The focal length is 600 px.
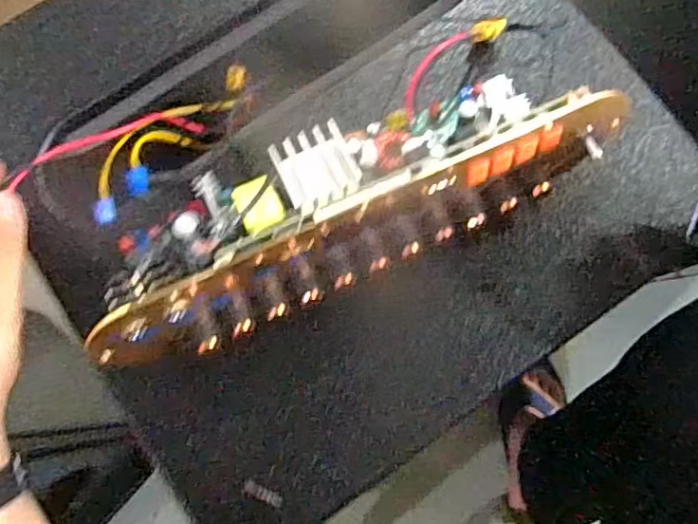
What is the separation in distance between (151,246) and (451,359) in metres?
0.195

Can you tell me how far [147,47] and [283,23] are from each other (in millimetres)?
92

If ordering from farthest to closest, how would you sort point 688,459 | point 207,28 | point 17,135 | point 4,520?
point 688,459
point 207,28
point 17,135
point 4,520

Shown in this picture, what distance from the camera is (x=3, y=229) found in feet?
1.054

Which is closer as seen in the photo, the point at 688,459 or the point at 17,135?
the point at 17,135

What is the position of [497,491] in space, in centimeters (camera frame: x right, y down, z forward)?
(21.7, 33.5, 87.4)

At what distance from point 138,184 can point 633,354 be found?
1.519 feet

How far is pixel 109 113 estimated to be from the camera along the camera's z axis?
0.381 metres

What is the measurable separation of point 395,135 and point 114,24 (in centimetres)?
19.5

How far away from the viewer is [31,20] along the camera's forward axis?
36.3 centimetres

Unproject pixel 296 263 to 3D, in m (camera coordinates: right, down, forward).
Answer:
(-0.027, 0.001, 0.310)

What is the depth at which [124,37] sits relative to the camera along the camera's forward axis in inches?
14.95

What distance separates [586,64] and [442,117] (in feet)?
0.322

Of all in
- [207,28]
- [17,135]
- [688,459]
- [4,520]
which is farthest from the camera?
[688,459]

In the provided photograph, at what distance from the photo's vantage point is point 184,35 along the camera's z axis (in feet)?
1.292

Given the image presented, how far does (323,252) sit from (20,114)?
20.7 cm

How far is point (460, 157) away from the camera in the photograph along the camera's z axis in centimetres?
29.1

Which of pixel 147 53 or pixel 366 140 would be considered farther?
pixel 147 53

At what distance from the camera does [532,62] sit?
363 mm

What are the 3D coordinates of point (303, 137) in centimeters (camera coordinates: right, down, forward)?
(-2.5, -6.7, 32.2)

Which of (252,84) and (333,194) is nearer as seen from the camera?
(333,194)

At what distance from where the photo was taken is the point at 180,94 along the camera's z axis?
402mm

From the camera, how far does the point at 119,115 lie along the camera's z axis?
0.384 m
